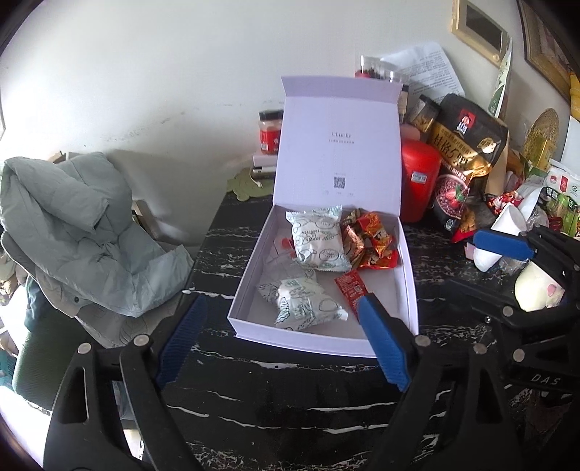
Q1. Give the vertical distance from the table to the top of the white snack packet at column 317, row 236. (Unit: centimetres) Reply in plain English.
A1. Measured up from the table, the highest point of the white snack packet at column 317, row 236 is at 7.1 cm.

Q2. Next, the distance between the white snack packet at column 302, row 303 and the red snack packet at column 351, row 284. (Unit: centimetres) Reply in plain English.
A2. As the crow flies, the white snack packet at column 302, row 303 to the red snack packet at column 351, row 284 is 9.5 cm.

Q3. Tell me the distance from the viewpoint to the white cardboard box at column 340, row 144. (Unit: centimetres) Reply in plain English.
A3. Along the camera's viewing axis, the white cardboard box at column 340, row 144 is 36.5 cm out.

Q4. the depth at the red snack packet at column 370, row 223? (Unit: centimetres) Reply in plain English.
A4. Seen from the camera, the red snack packet at column 370, row 223 lies at a depth of 32.4 cm.

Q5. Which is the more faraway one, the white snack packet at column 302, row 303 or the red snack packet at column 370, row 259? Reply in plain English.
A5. Of the white snack packet at column 302, row 303 and the red snack packet at column 370, row 259, the more distant from the viewpoint is the red snack packet.

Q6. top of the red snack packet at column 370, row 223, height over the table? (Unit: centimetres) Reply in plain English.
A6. The top of the red snack packet at column 370, row 223 is 7.0 cm above the table.

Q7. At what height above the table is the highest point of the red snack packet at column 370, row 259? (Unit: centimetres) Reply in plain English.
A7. The top of the red snack packet at column 370, row 259 is 3.5 cm above the table.

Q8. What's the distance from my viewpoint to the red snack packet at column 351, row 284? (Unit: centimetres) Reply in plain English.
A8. By my estimate, the red snack packet at column 351, row 284 is 30.3 cm from the camera.

